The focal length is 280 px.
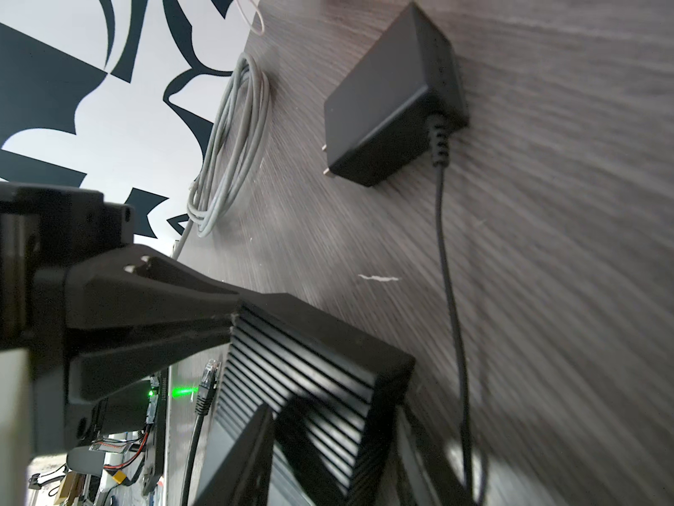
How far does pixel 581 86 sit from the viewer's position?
74 mm

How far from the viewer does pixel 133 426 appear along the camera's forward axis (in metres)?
0.382

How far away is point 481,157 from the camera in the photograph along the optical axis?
0.092 metres

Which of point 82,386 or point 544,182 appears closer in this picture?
point 544,182

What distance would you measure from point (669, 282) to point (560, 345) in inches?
0.90

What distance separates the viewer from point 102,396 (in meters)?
0.113

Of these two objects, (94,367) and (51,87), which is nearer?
(94,367)

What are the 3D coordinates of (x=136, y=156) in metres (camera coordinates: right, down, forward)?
(-0.355, -0.160, 0.505)

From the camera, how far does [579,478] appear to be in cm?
6.1

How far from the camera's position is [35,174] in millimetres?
468

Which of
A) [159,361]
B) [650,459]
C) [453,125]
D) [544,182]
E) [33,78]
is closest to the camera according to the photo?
[650,459]

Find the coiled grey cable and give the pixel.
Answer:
(231, 149)

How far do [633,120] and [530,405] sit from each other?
6.7cm

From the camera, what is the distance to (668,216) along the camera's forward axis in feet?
0.189

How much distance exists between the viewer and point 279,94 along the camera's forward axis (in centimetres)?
25.8

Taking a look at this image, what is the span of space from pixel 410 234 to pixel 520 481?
0.074m

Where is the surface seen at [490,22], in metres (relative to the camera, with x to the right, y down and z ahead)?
(0.053, -0.074, 0.098)

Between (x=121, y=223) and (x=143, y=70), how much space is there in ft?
1.407
